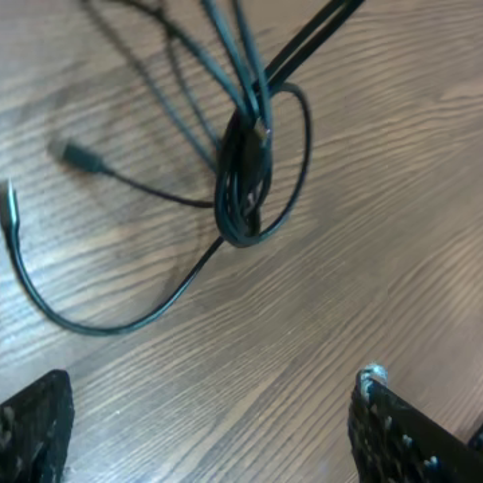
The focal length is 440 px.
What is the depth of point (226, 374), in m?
0.34
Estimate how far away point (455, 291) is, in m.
0.51
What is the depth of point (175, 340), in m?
0.32
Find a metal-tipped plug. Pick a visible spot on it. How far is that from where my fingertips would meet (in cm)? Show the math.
Where the fingertips would meet: pixel (213, 396), depth ≈ 9.5 cm
Metal-tipped plug: pixel (8, 207), depth ≈ 27.7 cm
Forward = object depth − fingertip depth = 27.7 − 9.5 = 18.2 cm
Right of the fingertips ≈ -13.2 cm
Down from the fingertips ≈ -5.6 cm
Straight-line distance = √(forward² + right² + down²) = √(18.2² + (-13.2)² + (-5.6)²) = 23.2 cm
